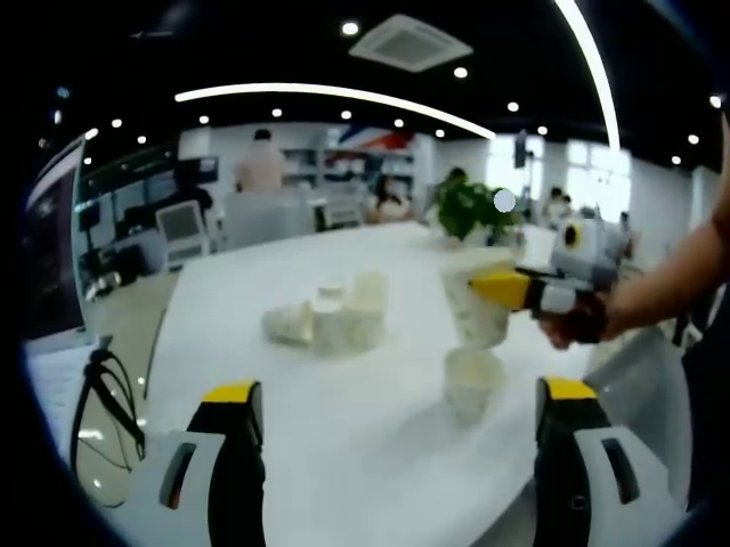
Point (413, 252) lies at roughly 92.1 centimetres from the camera.
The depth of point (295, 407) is 27.4 centimetres.
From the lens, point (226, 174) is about 367.9 centimetres away.
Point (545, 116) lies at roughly 330.2 centimetres from the camera.
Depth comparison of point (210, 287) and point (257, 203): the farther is point (257, 203).
